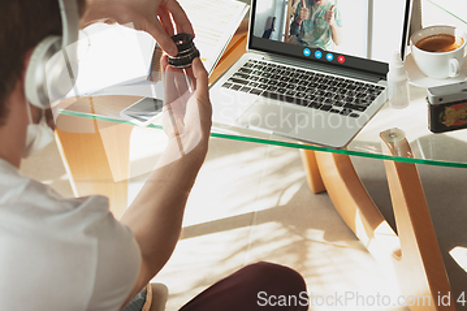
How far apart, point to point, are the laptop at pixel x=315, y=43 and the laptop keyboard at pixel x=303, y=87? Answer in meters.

About 0.1 m

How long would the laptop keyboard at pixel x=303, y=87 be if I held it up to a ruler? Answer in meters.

About 0.3 m

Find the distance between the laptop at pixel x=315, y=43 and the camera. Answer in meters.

About 1.9 m

